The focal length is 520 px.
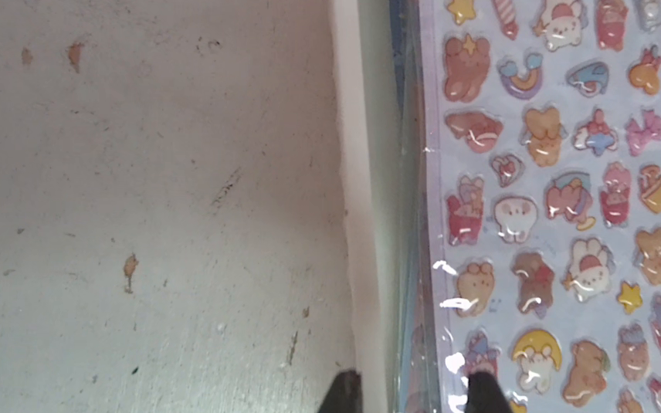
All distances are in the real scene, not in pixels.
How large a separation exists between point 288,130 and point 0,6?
0.293 ft

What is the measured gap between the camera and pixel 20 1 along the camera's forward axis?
161mm

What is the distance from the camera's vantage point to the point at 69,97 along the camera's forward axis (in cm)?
16.6

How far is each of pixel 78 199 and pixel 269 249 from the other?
0.058m

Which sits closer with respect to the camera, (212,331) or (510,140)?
(510,140)

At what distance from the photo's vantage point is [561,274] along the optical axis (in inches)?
6.37

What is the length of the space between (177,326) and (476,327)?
0.093 meters

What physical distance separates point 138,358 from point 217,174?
5.7cm

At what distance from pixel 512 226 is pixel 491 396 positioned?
76mm

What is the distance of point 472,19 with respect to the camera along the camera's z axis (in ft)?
0.484

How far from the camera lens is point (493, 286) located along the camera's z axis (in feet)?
0.520

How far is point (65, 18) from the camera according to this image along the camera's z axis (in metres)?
0.163

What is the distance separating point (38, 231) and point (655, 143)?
0.196 meters

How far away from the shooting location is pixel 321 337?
0.618 feet

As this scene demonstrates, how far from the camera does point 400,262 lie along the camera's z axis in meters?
0.169

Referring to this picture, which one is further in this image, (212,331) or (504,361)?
(212,331)

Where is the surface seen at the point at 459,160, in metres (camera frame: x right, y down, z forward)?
(0.040, -0.013, 0.153)

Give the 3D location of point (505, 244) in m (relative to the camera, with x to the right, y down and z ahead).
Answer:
(0.055, 0.010, 0.158)

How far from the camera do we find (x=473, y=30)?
148 millimetres

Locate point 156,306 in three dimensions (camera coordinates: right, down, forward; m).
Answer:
(-0.052, 0.027, 0.177)
